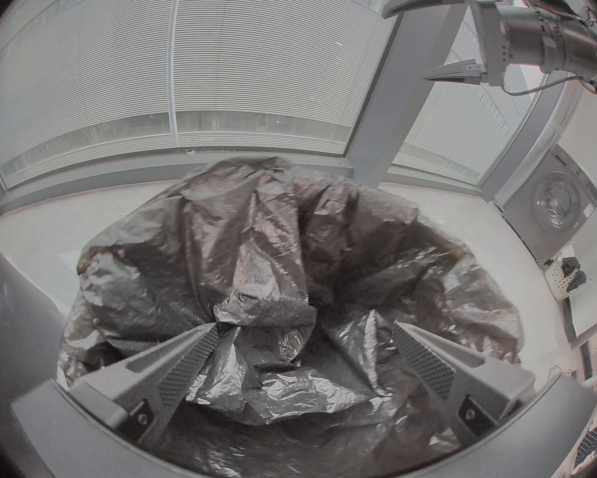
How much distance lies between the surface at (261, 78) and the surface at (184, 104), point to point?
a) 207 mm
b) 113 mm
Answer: a
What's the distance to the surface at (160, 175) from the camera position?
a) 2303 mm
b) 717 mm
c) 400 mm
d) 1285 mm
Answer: c
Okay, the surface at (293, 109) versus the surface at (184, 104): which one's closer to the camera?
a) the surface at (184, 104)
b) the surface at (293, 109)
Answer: a
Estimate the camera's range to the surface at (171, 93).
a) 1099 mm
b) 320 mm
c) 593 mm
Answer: b
